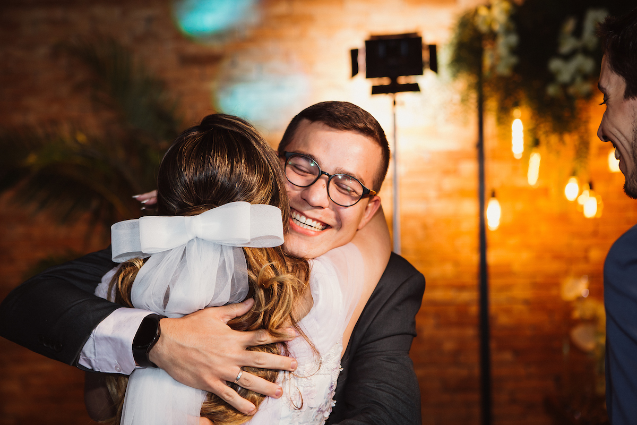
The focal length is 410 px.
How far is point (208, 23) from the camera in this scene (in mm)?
3320

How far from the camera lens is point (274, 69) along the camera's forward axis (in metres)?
3.30

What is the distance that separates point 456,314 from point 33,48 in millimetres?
4031

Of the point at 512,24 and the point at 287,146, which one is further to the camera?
the point at 512,24

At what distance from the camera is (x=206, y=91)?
3.35 m

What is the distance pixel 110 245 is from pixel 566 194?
3.02 meters

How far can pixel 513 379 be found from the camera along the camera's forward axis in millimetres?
3334

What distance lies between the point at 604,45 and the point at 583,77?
1968 millimetres

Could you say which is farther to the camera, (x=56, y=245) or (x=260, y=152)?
(x=56, y=245)

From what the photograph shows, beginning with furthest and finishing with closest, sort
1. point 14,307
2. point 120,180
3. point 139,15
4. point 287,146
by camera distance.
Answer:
point 139,15
point 120,180
point 287,146
point 14,307

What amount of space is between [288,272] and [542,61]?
272 centimetres

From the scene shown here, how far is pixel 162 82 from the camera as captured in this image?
3256mm

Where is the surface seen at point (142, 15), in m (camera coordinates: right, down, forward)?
(-1.42, -1.59, 3.34)

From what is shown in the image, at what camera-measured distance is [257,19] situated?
331cm

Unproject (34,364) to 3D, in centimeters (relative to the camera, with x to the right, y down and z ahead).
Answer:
(-232, 124, 338)

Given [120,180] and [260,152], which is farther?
[120,180]

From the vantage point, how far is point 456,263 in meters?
3.30

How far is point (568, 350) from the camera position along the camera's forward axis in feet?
9.37

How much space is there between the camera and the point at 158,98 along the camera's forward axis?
3166 millimetres

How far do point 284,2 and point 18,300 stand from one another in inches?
117

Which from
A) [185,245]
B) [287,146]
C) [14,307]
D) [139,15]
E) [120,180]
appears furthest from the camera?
[139,15]

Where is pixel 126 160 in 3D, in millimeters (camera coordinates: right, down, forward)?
(-1322, -357, 2848)

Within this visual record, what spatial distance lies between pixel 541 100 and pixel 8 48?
4119mm
